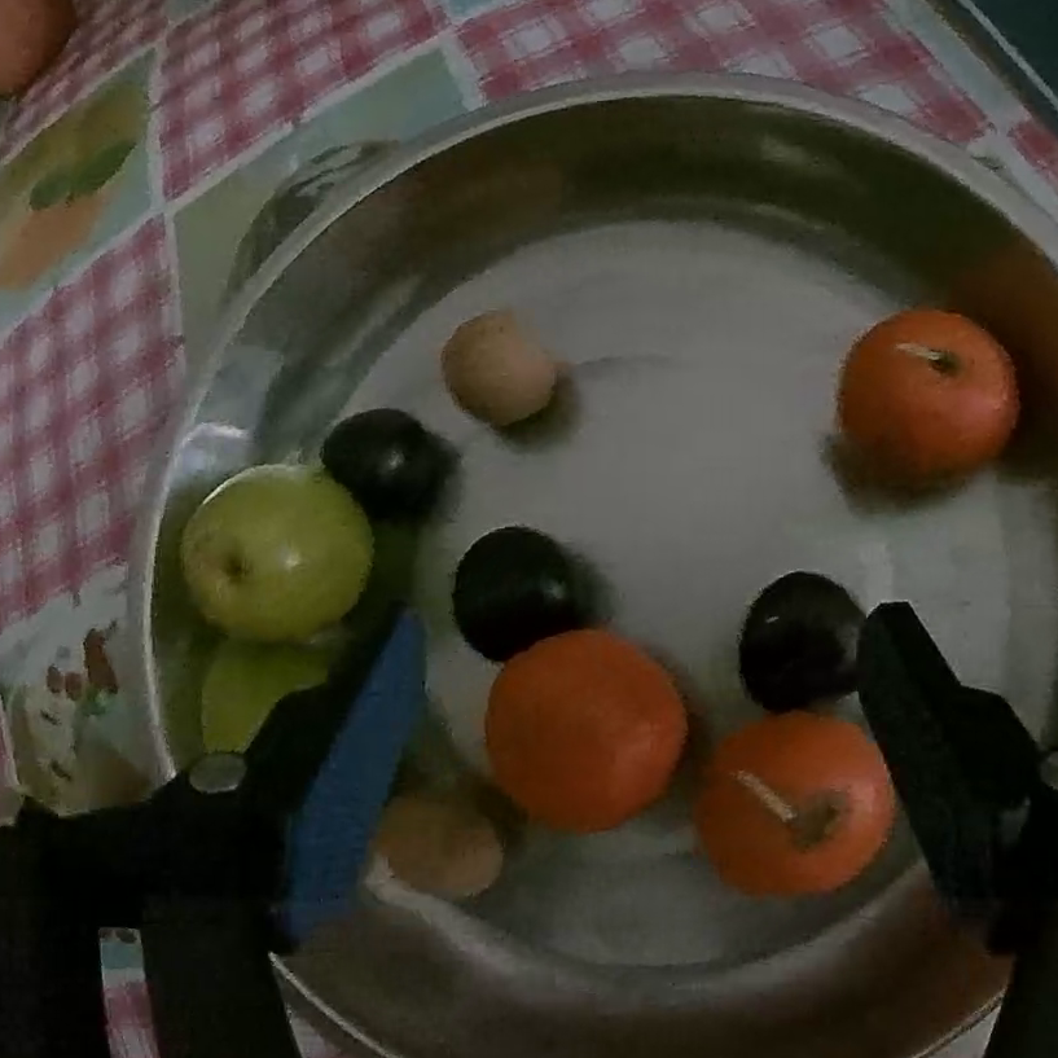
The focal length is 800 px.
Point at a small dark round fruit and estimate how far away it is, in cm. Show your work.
Position in the image: (519, 587)
Endpoints: (453, 614), (578, 562)
Size in pixels = sqrt((578 - 453)**2 + (614 - 562)**2) = 135 px
Physical size ~ 2.8 cm
Depth = focal length * physical size / size in pixels = 800 * 2.8 / 135 = 16.6 cm
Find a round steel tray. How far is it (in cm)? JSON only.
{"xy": [699, 242], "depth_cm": 19.0}
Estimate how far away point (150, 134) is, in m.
0.264
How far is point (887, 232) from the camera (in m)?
0.171
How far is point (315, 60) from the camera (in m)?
0.252
